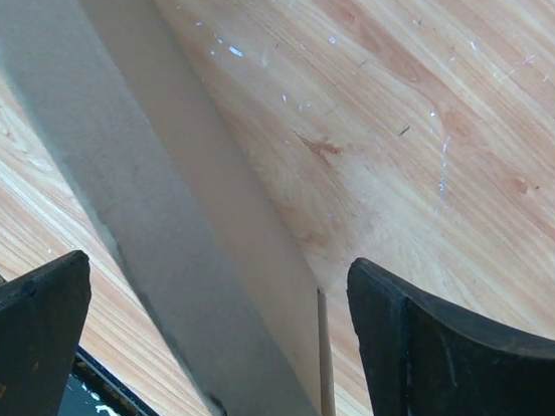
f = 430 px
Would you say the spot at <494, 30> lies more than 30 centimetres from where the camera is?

no

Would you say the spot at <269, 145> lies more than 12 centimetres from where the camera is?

yes

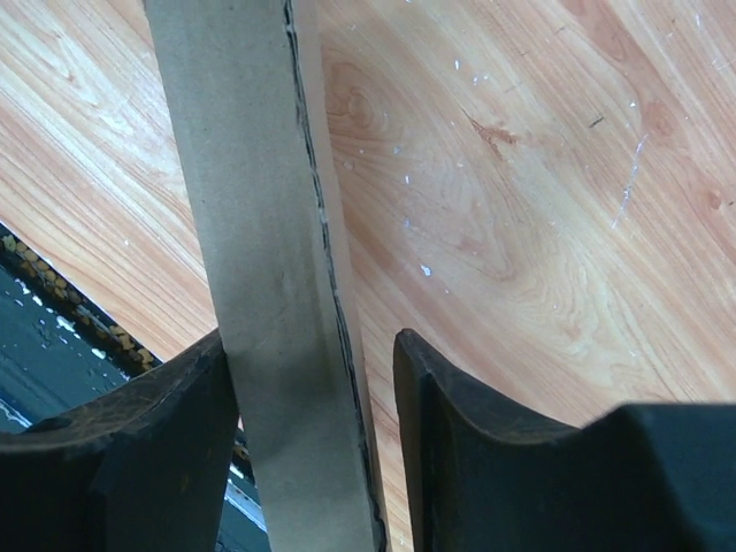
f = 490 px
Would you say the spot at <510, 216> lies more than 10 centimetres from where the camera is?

yes

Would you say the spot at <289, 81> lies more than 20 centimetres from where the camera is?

no

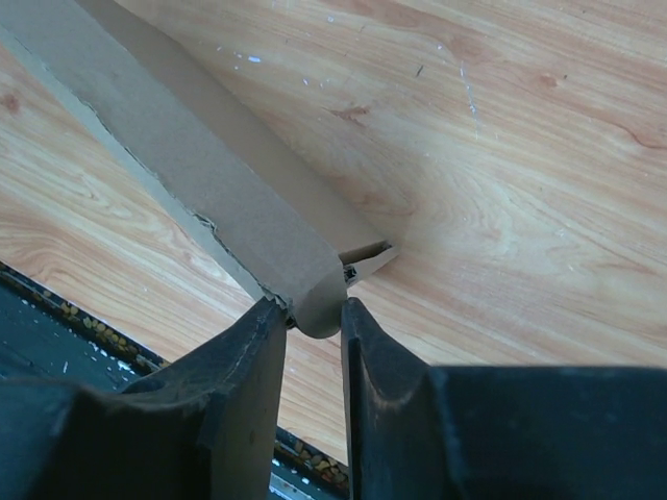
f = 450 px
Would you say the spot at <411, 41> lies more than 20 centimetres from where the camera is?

yes

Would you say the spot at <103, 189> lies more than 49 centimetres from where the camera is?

no

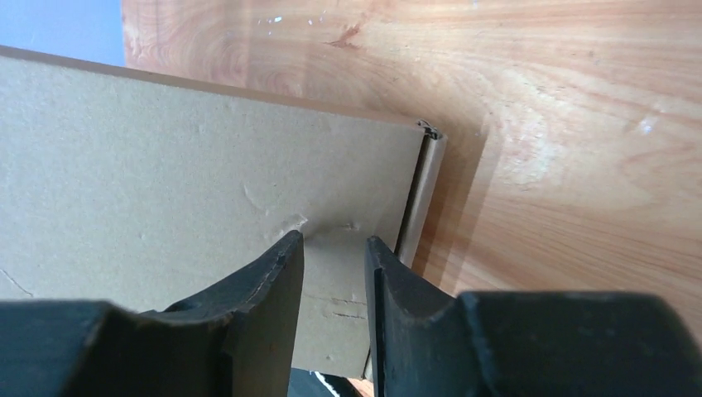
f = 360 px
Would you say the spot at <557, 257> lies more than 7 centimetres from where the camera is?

yes

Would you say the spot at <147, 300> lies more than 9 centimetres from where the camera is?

yes

